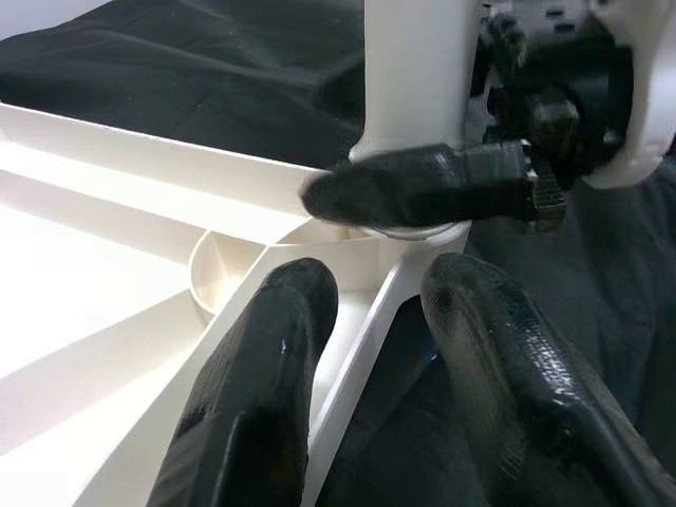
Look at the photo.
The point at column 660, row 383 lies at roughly 154 mm from the camera.
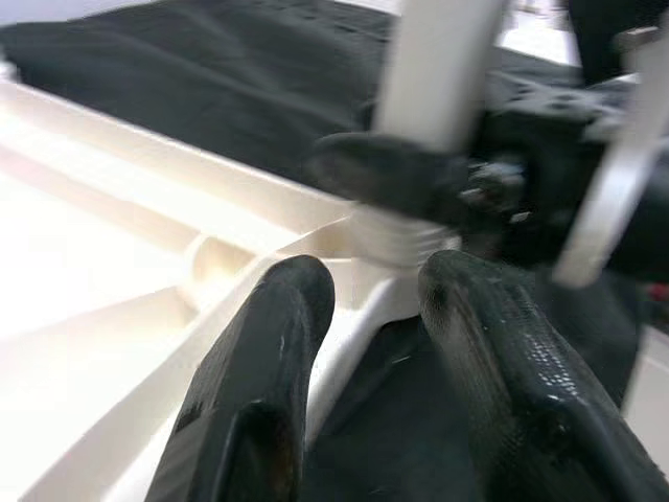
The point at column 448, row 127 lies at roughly 139 mm from the camera.
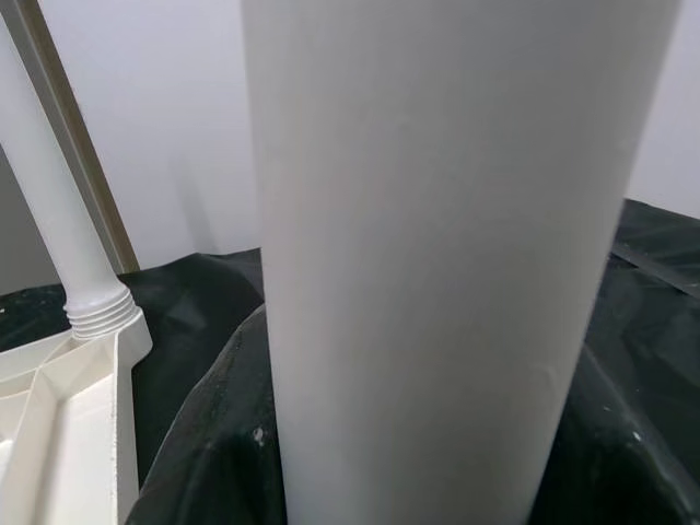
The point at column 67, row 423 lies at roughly 300 mm from the camera.
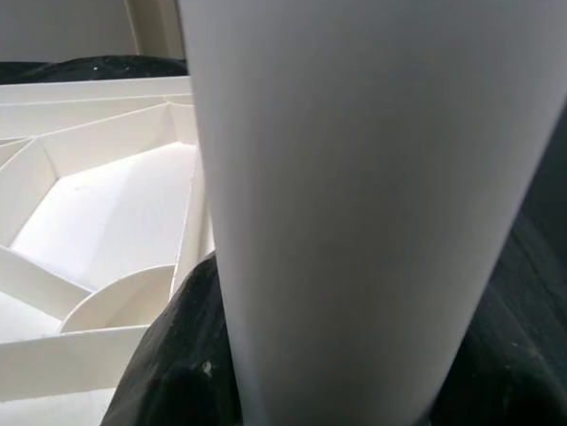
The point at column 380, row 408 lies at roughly 57 mm from the camera.
